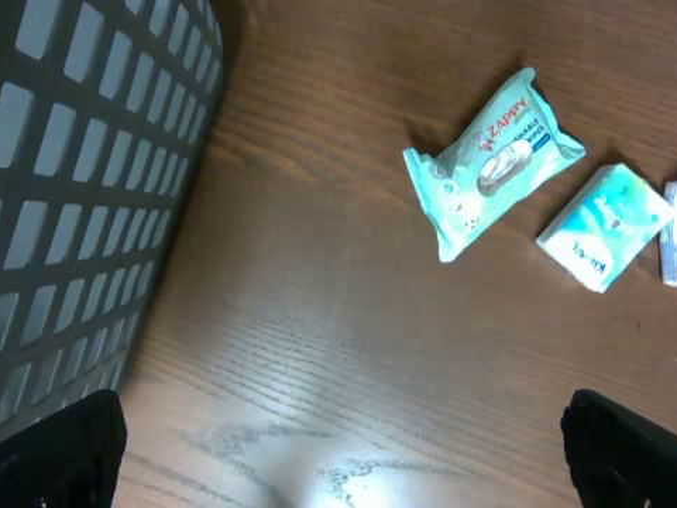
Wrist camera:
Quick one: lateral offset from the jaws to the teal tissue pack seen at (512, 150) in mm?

113 millimeters right

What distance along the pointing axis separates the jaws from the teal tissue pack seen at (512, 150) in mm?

Roughly 225 millimeters

